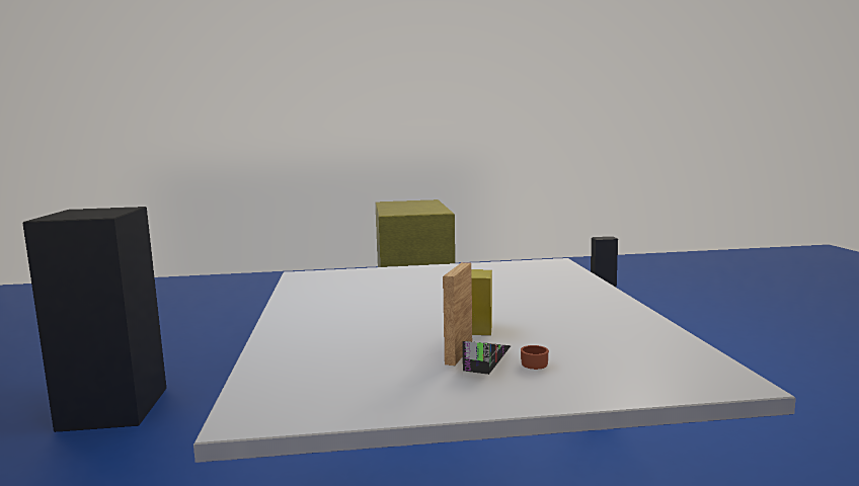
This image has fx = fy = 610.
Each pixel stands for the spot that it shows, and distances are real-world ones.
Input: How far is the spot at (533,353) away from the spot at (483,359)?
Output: roughly 111 millimeters
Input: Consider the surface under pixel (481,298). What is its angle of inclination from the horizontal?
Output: roughly 90°
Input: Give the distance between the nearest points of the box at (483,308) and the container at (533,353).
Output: roughly 143 millimeters
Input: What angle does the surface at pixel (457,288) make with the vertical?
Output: roughly 0°
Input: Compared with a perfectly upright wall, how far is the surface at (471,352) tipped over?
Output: roughly 0°
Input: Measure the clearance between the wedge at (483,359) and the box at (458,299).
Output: roughly 20 millimeters
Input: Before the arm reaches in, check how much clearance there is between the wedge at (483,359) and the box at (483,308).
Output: roughly 43 millimeters
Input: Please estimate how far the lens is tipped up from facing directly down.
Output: roughly 79°
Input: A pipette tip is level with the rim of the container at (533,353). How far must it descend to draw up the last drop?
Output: roughly 24 millimeters
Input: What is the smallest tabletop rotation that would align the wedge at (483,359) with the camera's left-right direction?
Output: roughly 68°
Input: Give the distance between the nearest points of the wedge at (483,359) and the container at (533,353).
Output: roughly 38 millimeters
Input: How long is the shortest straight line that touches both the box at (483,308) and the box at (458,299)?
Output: roughly 52 millimeters
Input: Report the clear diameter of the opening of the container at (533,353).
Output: roughly 42 millimeters
